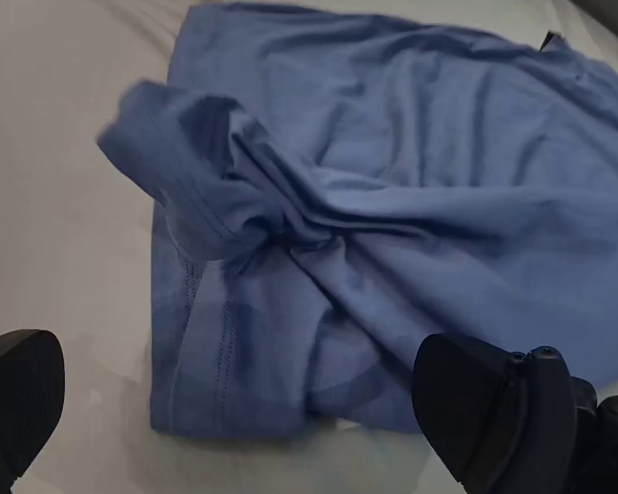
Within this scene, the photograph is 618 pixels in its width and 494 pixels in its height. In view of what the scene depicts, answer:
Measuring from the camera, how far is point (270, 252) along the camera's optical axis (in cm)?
13.9

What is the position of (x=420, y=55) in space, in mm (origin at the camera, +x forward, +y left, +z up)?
(238, -100, 152)

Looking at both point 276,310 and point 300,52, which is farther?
point 300,52

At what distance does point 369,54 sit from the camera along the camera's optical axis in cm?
22.5

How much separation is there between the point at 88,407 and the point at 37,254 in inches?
3.15

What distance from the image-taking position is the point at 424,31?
0.249 metres

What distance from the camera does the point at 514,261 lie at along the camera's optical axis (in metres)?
0.159

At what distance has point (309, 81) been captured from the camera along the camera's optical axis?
199mm

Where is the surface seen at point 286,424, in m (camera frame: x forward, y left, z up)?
(0.111, 0.005, -0.064)

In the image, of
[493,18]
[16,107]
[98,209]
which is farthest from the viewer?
[493,18]

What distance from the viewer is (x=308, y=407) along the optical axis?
0.120m

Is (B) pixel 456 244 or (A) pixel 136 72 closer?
(B) pixel 456 244

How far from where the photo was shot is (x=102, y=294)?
12.6cm

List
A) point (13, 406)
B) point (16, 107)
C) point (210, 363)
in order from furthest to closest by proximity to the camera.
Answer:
1. point (16, 107)
2. point (210, 363)
3. point (13, 406)

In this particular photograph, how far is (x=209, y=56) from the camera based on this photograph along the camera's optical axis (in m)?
0.203

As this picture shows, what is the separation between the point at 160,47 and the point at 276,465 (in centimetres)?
28.5

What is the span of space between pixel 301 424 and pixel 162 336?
0.206 feet

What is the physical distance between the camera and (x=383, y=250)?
140mm

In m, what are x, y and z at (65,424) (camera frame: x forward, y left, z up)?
(0.099, 0.089, -0.078)

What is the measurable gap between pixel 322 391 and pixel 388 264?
0.056m

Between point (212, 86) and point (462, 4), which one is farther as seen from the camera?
point (462, 4)

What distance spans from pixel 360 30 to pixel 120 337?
27.9 cm

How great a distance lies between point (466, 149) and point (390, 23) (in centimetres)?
15.4
